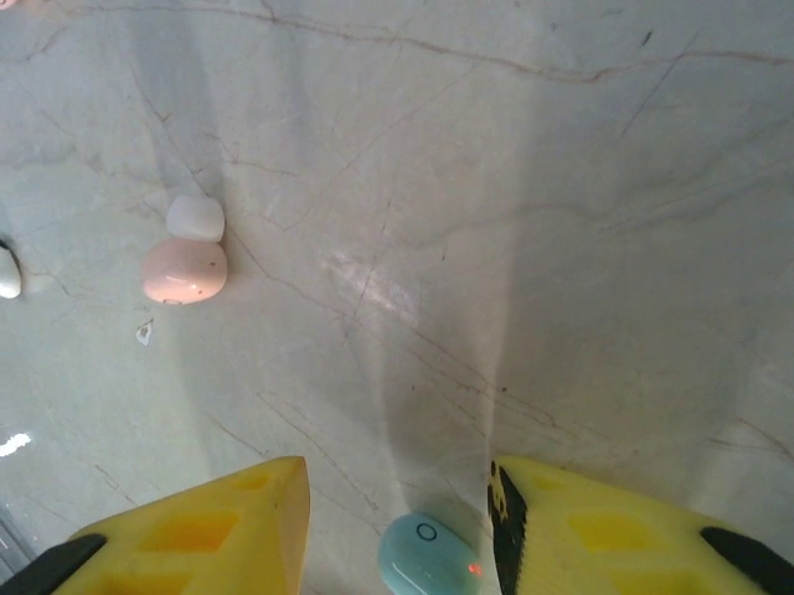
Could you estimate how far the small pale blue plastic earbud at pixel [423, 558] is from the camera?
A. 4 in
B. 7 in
A.
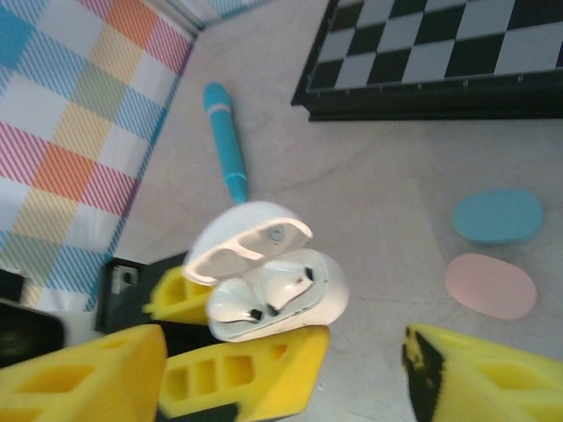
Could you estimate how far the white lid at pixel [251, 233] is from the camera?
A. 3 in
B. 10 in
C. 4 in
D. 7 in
C.
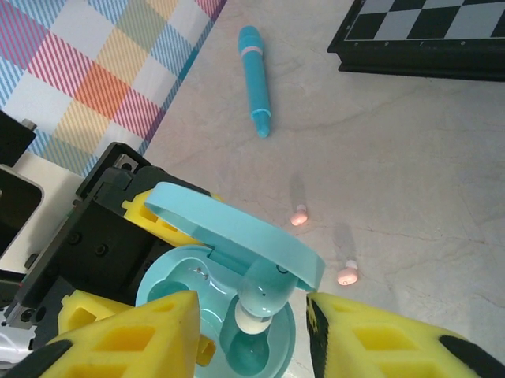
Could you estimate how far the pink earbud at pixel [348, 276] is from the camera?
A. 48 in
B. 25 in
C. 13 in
C.
